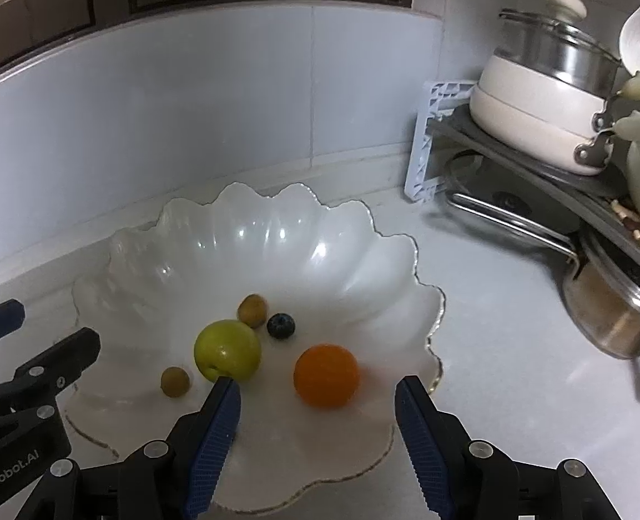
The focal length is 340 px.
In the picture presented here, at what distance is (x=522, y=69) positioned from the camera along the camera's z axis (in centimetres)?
24.8

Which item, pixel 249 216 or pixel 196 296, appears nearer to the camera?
pixel 196 296

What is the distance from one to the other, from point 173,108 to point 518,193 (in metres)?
0.448

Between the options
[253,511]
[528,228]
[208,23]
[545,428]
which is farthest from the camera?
[528,228]

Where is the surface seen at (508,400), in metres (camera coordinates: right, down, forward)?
(0.159, 0.114, 0.237)

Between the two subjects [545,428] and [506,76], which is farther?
[506,76]

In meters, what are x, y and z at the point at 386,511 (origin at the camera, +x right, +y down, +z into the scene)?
(0.044, 0.163, 0.177)

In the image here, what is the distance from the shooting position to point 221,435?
88 mm

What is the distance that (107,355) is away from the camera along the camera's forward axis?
0.727 ft

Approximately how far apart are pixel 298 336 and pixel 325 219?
112 millimetres

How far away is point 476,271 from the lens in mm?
352

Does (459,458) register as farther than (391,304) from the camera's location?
No

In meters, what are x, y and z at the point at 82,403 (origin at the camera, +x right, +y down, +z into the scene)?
(-0.152, 0.087, 0.165)

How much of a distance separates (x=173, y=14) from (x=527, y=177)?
1.206 ft

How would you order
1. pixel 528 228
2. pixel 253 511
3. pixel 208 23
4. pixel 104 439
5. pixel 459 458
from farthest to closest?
pixel 528 228 → pixel 208 23 → pixel 104 439 → pixel 253 511 → pixel 459 458

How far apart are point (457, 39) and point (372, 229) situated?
320mm

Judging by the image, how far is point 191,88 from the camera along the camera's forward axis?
0.285m

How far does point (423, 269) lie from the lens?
35.0 centimetres

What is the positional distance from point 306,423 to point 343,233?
0.170 metres

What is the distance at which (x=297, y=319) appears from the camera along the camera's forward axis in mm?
286

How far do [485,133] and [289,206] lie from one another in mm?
222

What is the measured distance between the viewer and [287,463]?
187mm

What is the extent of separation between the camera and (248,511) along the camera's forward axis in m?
0.121
